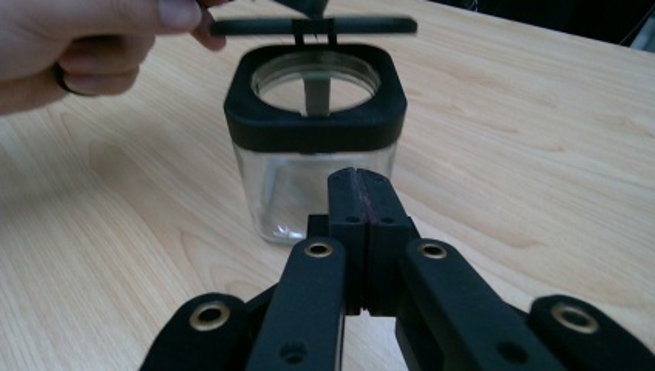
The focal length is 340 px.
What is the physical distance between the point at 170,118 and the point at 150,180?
0.074 meters

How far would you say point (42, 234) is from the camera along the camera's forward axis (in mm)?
190

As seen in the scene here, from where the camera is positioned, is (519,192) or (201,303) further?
(519,192)

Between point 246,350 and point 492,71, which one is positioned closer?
point 246,350

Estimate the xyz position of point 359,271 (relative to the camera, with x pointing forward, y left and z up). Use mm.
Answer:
(80, -8, -20)

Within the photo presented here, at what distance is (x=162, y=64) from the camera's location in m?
0.343

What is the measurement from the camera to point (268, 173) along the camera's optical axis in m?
0.141

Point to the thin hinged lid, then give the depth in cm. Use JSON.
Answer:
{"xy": [312, 27], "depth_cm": 15.7}

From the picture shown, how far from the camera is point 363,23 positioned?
0.158m

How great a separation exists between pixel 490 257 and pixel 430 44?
0.911 feet

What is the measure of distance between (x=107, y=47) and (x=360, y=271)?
164mm

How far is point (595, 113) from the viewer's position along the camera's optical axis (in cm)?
27.1

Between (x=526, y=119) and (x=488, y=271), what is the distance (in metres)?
0.156

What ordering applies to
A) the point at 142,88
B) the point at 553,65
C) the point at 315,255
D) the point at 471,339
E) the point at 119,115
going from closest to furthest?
the point at 471,339 → the point at 315,255 → the point at 119,115 → the point at 142,88 → the point at 553,65

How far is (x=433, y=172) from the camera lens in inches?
8.77

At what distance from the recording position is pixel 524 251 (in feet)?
0.586

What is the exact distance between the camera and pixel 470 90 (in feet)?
0.979

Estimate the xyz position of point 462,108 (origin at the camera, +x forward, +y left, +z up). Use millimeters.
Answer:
(278, -113, 63)
